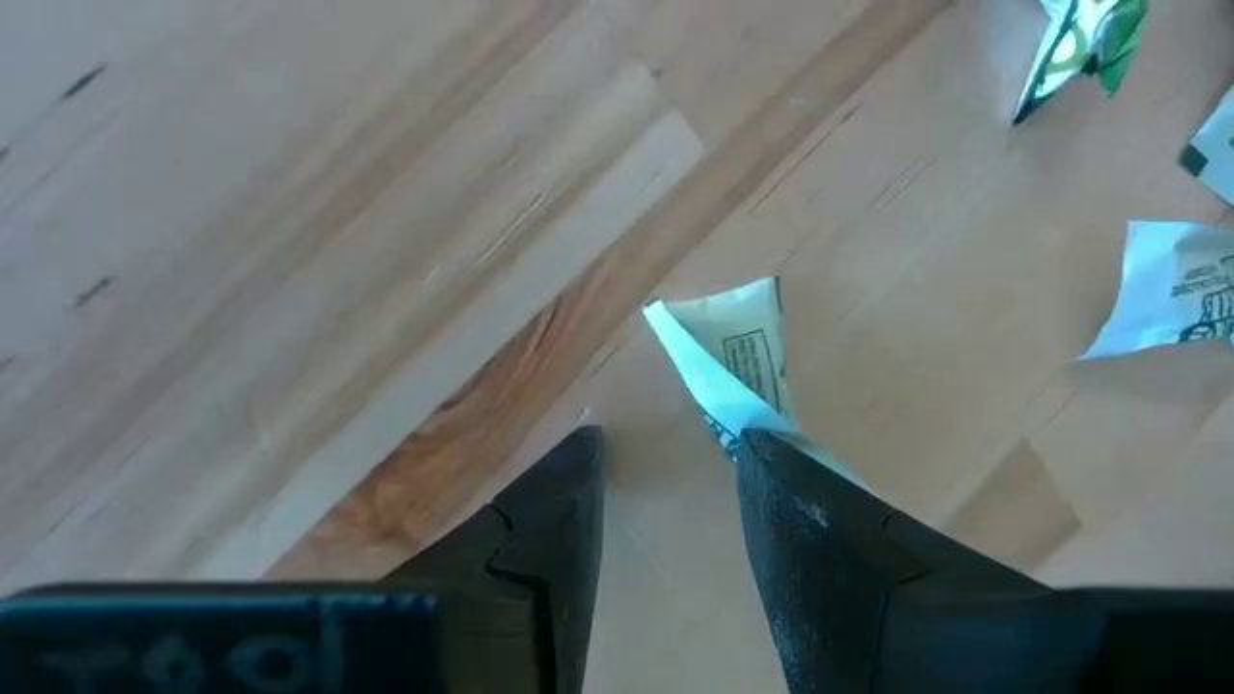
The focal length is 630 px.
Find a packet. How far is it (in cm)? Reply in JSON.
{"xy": [1177, 292], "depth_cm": 12.2}
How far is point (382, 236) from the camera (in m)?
0.095
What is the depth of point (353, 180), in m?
0.093
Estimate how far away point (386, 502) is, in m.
0.102
